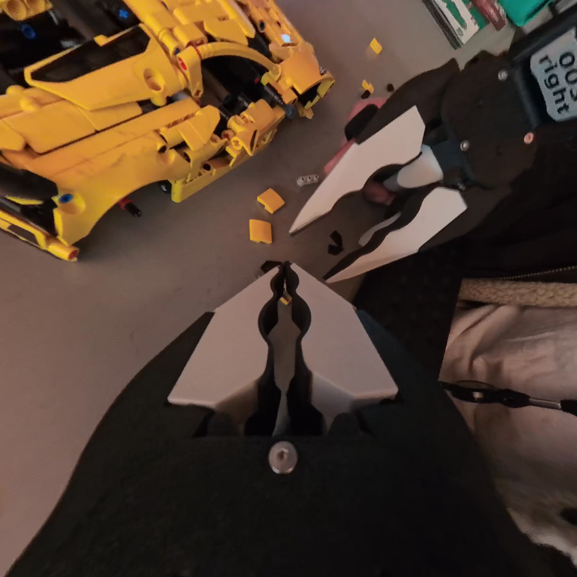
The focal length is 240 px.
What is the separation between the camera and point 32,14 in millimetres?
101

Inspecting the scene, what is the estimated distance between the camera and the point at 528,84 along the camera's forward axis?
13.9cm

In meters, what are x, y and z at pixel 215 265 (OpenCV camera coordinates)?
(-0.050, -0.016, 0.165)

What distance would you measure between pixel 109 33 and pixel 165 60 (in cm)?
2.3

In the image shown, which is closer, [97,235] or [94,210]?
[94,210]

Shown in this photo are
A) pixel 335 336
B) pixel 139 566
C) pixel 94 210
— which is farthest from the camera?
pixel 94 210

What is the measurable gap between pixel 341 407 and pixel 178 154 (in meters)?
0.14

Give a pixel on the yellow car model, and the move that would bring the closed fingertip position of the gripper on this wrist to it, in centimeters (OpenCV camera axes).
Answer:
[125, 109], offset (-7.5, -6.8, -4.1)

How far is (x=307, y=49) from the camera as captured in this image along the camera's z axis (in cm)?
20.4

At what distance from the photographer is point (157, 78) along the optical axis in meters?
0.12

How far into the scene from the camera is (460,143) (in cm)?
14.5

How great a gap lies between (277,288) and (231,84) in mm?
158

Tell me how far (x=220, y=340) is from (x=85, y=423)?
0.315 ft

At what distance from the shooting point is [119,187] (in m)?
0.11

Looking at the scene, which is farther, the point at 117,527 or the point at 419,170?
the point at 419,170

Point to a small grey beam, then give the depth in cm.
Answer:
[308,179], 21.7 cm

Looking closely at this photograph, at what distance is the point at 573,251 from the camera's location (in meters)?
0.21

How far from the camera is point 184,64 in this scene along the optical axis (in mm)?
118

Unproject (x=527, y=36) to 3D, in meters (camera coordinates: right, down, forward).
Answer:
(0.127, -0.134, 0.129)

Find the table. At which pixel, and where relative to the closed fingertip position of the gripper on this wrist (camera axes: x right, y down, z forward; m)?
(125, 312), offset (-0.092, 0.028, -0.017)
